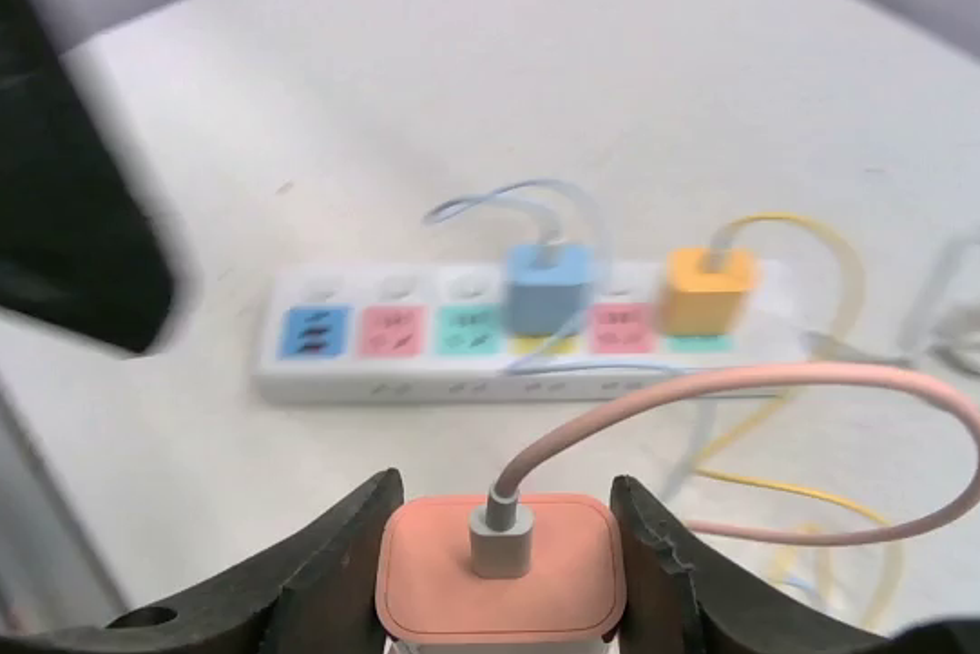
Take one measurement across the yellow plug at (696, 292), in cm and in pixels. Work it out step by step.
Physical span ≈ 4.0 cm
Edges: (665, 292), (747, 292)
Span in the image = 747 - 665 = 82 px
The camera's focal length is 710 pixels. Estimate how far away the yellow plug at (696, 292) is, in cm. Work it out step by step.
Distance from the camera = focal length * physical span / span in the image = 710 * 4.0 / 82 = 34.6 cm
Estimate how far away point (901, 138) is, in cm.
51.8
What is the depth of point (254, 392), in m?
0.41
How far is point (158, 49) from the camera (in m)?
0.57
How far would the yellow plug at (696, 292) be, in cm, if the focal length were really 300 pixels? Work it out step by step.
Distance from the camera = focal length * physical span / span in the image = 300 * 4.0 / 82 = 14.6 cm
